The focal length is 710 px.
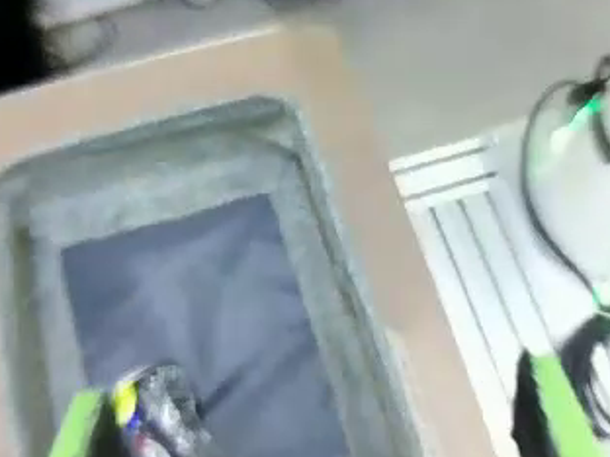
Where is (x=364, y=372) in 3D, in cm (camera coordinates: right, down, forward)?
(4.0, 9.5, 46.0)

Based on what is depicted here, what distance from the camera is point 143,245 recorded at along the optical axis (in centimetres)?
50.6

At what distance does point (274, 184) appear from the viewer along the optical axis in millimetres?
522

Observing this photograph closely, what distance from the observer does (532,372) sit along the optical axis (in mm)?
133

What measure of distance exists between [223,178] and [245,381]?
0.495 ft

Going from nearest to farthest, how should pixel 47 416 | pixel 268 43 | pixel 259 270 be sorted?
pixel 47 416 < pixel 259 270 < pixel 268 43

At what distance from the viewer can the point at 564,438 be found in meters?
0.11

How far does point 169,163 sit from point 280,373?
0.562 feet

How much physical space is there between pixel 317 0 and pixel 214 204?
54.49 inches

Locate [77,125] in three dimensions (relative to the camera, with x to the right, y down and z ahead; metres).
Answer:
(-0.186, -0.084, 0.555)

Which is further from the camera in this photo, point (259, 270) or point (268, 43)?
point (268, 43)

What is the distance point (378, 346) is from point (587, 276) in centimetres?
31.1

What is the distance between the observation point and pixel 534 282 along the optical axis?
25.22 inches

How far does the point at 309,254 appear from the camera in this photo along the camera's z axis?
49.9 centimetres

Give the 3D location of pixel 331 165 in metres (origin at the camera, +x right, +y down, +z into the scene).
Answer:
(0.020, -0.048, 0.538)

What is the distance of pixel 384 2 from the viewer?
5.824 feet

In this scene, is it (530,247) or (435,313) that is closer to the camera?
(435,313)

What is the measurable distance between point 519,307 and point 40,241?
421mm

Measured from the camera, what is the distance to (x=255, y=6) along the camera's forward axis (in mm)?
1767

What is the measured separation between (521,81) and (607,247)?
3.908ft

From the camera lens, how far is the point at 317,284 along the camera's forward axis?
49.1cm

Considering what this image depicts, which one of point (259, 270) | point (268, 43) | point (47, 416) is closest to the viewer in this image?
point (47, 416)
